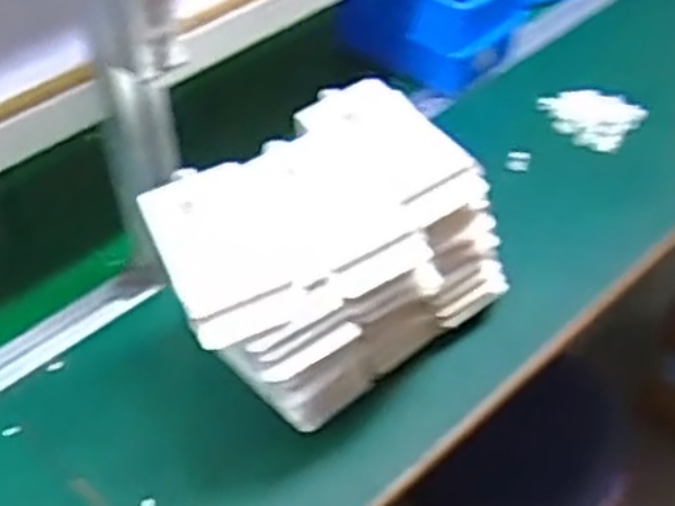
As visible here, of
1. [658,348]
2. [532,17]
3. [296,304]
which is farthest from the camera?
[658,348]

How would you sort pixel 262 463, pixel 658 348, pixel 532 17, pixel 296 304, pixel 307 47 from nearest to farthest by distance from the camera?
pixel 296 304 < pixel 262 463 < pixel 307 47 < pixel 532 17 < pixel 658 348

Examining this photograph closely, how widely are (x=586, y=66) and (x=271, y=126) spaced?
0.446m

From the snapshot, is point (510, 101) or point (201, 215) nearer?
point (201, 215)

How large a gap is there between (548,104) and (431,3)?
169 mm

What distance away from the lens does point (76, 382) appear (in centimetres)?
79.8

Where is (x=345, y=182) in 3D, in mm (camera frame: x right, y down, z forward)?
(6, -55, 741)

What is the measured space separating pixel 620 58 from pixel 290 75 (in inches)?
19.55

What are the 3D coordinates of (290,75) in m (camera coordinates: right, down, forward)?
(-0.054, -0.202, 1.075)

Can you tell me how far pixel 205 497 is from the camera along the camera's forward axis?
72.6cm

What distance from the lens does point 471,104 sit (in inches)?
44.57

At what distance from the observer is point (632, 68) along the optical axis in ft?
4.338

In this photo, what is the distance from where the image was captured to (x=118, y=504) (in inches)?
28.47

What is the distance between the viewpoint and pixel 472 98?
1.129 m

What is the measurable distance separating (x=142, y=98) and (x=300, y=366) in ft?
0.819

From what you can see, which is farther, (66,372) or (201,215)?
(66,372)

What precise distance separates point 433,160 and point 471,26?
357 millimetres

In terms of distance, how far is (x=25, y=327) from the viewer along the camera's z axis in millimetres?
865

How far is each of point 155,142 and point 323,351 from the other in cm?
23.5

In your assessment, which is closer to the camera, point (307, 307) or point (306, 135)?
point (307, 307)

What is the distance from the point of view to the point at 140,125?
0.772 meters

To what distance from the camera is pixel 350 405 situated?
2.600 ft

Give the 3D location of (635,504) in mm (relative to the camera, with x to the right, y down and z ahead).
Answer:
(453, 383, 1462)
